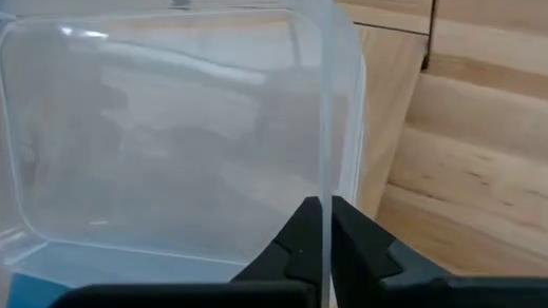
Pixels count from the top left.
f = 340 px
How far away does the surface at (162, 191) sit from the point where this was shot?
0.252 metres
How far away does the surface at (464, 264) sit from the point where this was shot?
0.237 metres
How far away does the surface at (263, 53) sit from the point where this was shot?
0.240 metres
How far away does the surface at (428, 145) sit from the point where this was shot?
0.253 metres
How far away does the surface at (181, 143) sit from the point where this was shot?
0.252 metres
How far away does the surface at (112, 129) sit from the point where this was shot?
0.265 metres
